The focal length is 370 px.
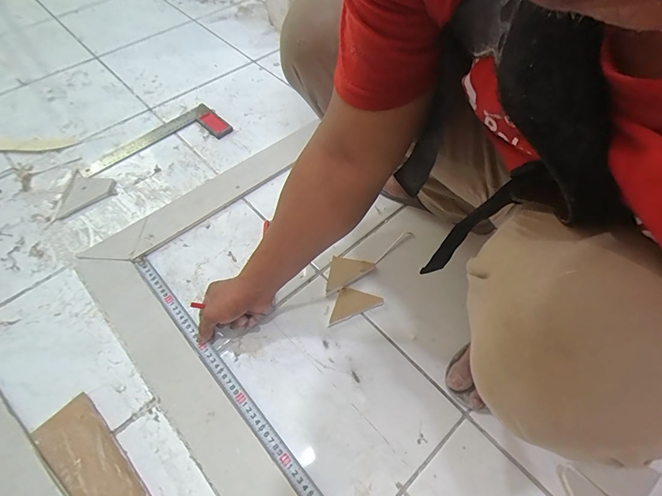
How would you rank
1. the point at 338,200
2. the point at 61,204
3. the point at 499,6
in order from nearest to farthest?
the point at 499,6, the point at 338,200, the point at 61,204

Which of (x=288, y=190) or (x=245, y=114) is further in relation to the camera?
(x=245, y=114)

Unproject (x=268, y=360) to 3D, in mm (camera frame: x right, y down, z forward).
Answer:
(-90, 164, 539)

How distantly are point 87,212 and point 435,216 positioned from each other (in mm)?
631

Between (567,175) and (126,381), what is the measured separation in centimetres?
57.1

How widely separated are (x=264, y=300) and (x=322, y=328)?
106 millimetres

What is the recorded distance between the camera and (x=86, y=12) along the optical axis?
1028mm

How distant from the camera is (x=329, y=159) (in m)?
0.392

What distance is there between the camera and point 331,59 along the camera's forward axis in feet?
1.280

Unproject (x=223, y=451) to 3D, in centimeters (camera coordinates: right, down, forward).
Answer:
(-13.4, 25.5, 46.6)

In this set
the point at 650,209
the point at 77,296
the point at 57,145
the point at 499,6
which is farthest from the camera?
the point at 57,145

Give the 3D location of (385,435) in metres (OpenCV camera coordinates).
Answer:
(0.071, 0.246, 0.487)

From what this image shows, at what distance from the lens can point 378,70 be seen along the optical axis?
0.990 feet

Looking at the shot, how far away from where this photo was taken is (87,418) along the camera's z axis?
48.7 centimetres

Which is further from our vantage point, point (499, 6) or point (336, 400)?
point (336, 400)

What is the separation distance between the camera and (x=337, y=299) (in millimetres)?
582

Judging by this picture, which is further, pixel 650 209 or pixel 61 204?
pixel 61 204

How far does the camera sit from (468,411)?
50.5 centimetres

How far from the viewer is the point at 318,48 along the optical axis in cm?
38.8

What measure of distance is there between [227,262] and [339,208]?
0.943ft

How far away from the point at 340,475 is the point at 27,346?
19.13 inches

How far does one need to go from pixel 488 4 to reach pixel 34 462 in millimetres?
649

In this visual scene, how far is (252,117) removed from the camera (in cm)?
83.9
